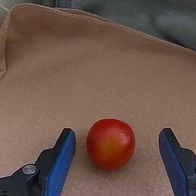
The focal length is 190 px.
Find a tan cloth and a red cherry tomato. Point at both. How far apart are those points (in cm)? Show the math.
Tan cloth: at (152, 76), depth ≈ 17.5 cm
Red cherry tomato: at (110, 144), depth ≈ 10.2 cm
Gap across the image ≈ 5.5 cm
Depth gap = 17.5 − 10.2 = 7.3 cm
Distance = √(gap across the image² + depth gap²) = √(5.5² + 7.3²) = 9.1 cm
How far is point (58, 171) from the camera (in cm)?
8.0
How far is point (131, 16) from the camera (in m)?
0.19
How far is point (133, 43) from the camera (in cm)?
18.5
